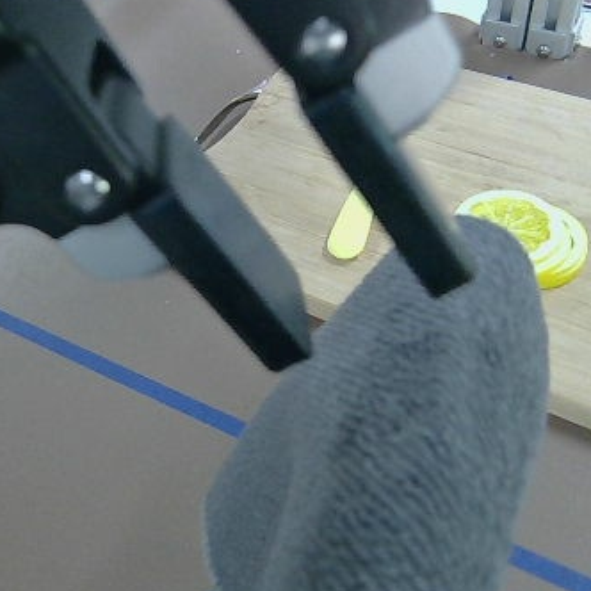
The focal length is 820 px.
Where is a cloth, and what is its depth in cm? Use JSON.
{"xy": [362, 502], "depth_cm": 15.9}
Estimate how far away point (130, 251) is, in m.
0.116
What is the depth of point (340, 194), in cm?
51.7
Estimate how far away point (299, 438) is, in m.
0.182
